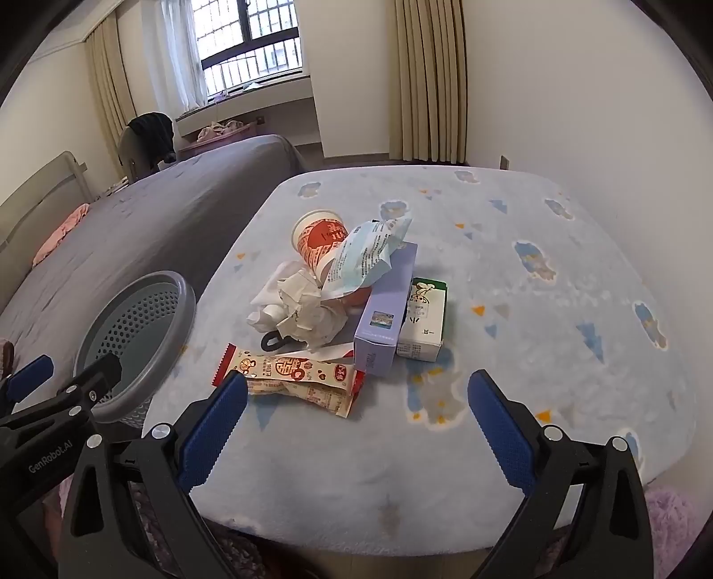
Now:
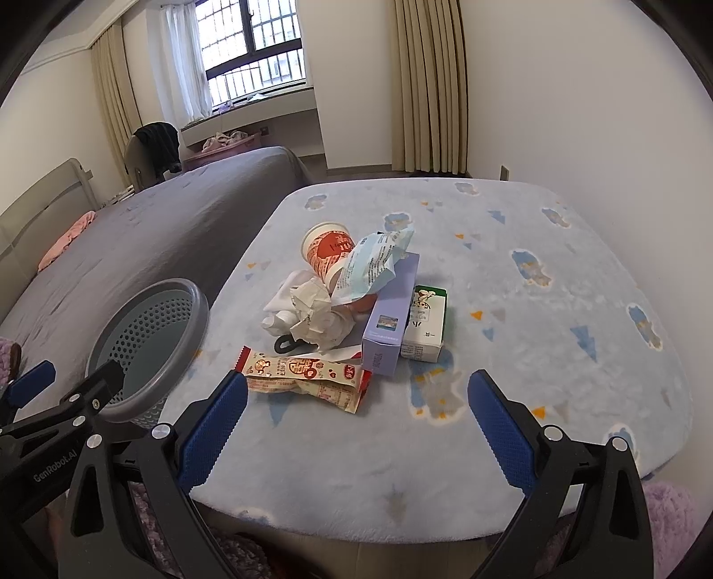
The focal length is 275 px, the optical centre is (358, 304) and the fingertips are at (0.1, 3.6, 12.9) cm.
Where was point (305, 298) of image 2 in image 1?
[292, 292]
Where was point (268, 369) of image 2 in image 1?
[254, 369]
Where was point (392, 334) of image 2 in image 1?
[387, 333]
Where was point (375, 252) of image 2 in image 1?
[370, 242]
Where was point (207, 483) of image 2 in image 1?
[206, 484]
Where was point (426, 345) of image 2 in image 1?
[424, 343]
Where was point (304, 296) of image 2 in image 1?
[291, 290]
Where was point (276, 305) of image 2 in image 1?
[264, 298]
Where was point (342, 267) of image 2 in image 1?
[334, 258]
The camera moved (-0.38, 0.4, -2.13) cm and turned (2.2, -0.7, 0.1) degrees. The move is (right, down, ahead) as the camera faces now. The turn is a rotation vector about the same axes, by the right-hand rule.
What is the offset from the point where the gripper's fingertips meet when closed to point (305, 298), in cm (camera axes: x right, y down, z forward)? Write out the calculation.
Match in image 1: (292, 292)
Lens distortion: small
Corrected for the turn = (292, 292) rotated by (-2.2, 0.7, -0.1) degrees = (296, 303)
Disparity in x = 296 - 305 = -9 px, too small to triangulate
Depth by eye ~ 24.7 cm
Right of the camera = (x - centre x) * depth / focal length = (305 - 358) * 24.7 / 275 = -4.8 cm
Down from the camera = (y - centre y) * depth / focal length = (298 - 304) * 24.7 / 275 = -0.5 cm
Offset = (right, down, depth) - fingertips = (-4.8, -0.5, 24.7) - (0.1, 3.6, 12.9) = (-4.9, -4.1, 11.8) cm
Between the fingers? no
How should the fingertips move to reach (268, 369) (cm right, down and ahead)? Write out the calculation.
Match in image 1: (254, 369)
Lens distortion: too large to triangulate
Depth by eye ~ 23.7 cm
Right of the camera ~ -8.2 cm
Down from the camera ~ 5.9 cm
Offset = (right, down, depth) - fingertips = (-8.2, 5.9, 23.7) - (0.1, 3.6, 12.9) = (-8.3, 2.3, 10.8) cm
Between the fingers? no
